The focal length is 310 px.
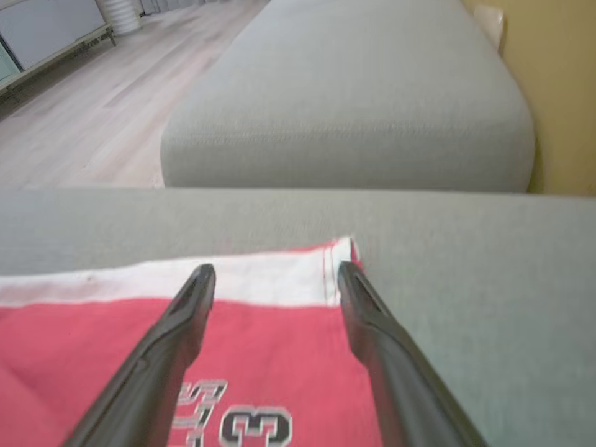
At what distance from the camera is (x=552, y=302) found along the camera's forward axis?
0.586 ft

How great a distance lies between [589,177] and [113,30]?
353.4 centimetres

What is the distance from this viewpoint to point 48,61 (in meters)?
1.998

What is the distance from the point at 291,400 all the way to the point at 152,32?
3.409m

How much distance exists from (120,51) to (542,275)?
304.7 cm

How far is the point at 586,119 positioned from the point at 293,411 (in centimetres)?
44.5

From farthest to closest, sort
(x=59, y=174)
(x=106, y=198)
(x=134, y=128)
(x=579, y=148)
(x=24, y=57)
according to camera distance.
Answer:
(x=24, y=57) > (x=134, y=128) > (x=59, y=174) > (x=579, y=148) > (x=106, y=198)

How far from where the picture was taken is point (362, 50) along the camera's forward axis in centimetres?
53.7

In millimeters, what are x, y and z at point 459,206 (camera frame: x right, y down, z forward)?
(128, -13, 257)

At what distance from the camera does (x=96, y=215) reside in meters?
0.294

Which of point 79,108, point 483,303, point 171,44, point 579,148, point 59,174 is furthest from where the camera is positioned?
point 171,44

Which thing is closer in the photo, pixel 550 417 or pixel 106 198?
pixel 550 417

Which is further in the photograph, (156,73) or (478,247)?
(156,73)

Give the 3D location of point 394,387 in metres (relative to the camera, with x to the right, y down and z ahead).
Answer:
(0.021, 0.035, 0.064)

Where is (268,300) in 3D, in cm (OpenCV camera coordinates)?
(-1.8, 4.8, 18.5)

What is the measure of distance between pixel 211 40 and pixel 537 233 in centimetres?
249.8

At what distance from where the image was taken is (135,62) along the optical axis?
2120 mm

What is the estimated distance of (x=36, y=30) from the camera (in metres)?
1.903

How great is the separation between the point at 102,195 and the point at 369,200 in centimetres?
28.4

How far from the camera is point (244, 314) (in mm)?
179

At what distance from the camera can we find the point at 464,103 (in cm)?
42.1

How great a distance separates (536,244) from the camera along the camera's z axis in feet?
0.702
